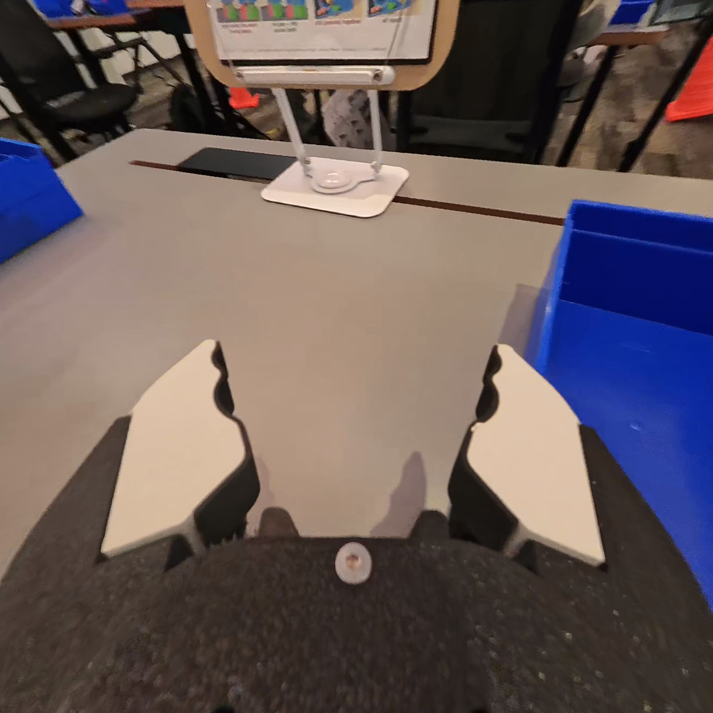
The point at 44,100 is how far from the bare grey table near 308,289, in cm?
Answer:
About 281.5 centimetres.
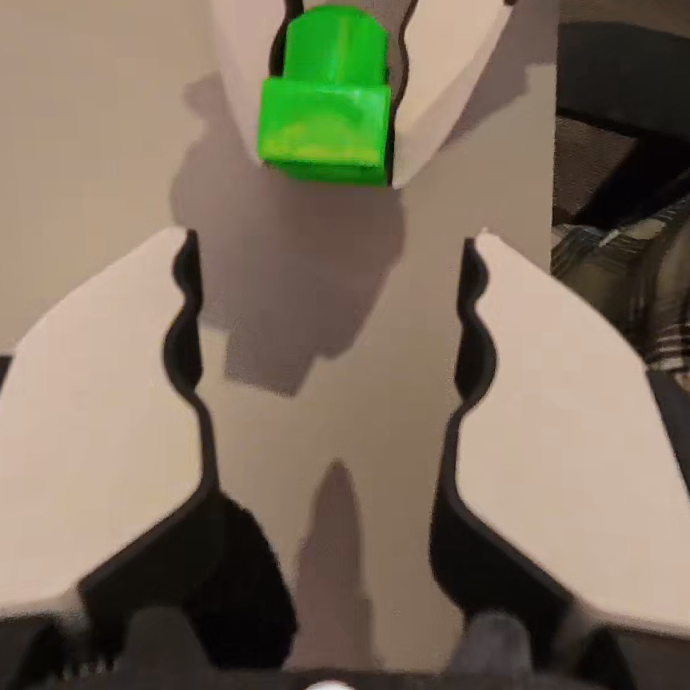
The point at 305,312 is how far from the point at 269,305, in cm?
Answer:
About 1.6 centimetres.
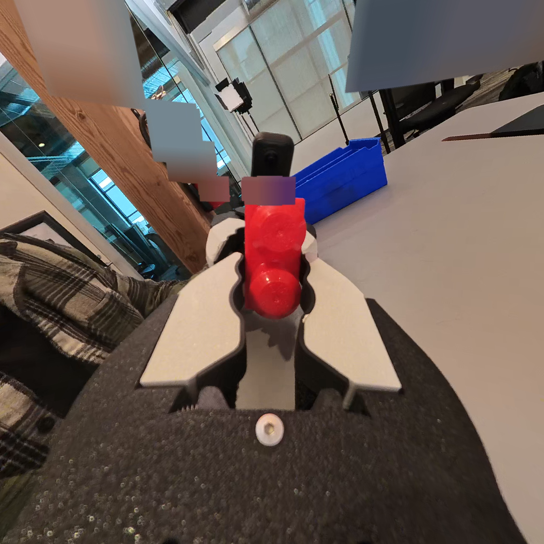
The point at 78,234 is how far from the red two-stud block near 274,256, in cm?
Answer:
About 250.8 centimetres.
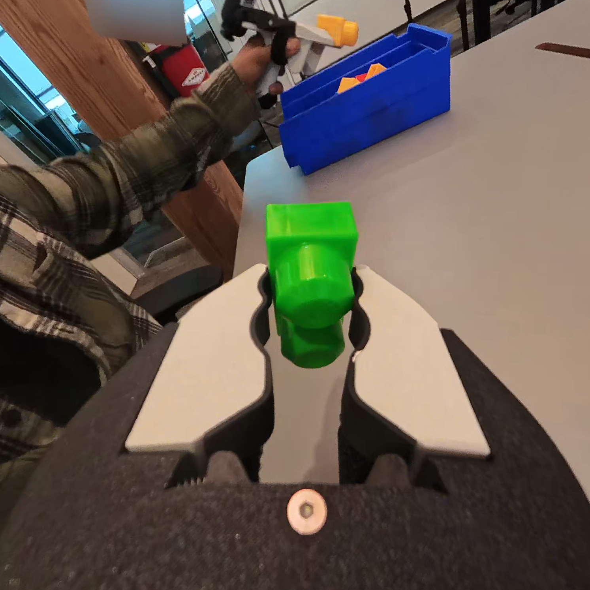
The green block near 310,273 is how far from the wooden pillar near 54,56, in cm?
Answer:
About 87.1 centimetres.
